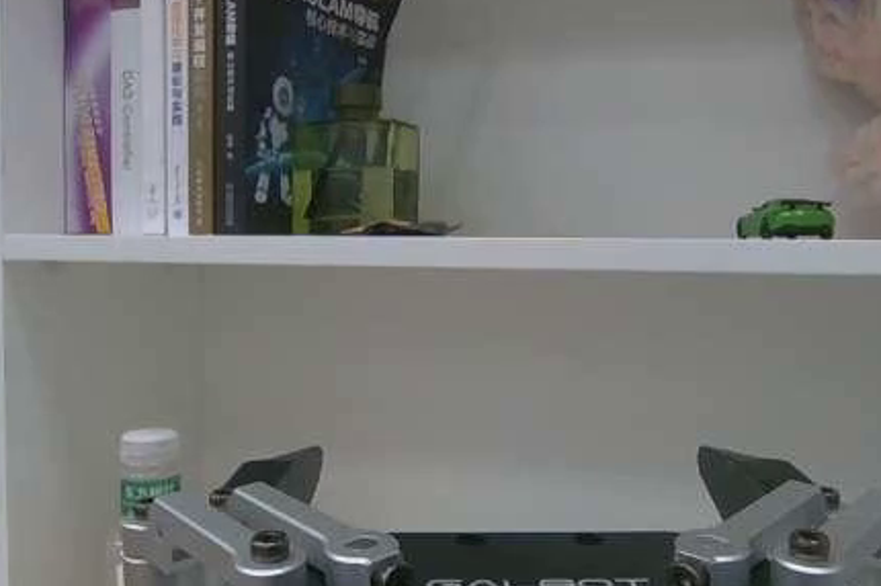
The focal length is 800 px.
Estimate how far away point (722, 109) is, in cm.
65.2
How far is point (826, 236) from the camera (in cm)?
45.5
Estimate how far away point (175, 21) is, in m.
0.576
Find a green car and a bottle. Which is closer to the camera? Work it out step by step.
Green car: at (783, 216), depth ~ 45.5 cm
Bottle: at (150, 451), depth ~ 55.8 cm
Comparison: 45.5 < 55.8
Answer: green car
